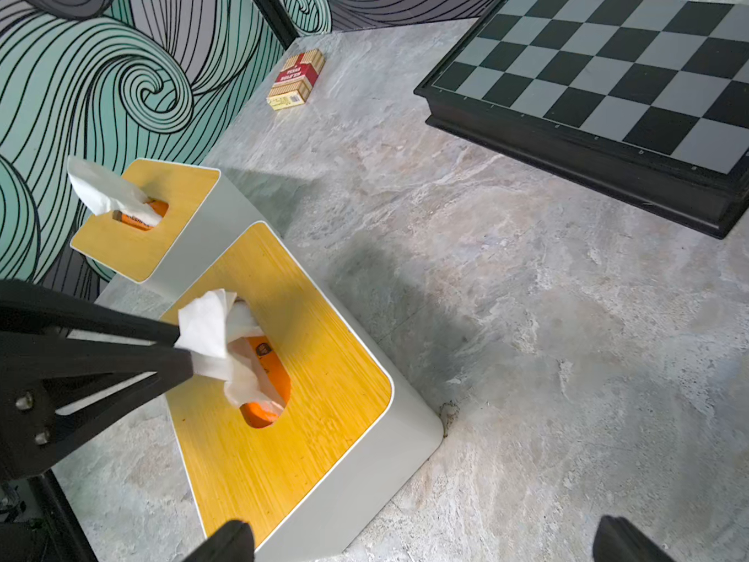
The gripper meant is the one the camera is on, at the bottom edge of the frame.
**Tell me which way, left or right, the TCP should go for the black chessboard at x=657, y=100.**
right

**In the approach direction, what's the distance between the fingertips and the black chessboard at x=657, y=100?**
around 24.7 cm

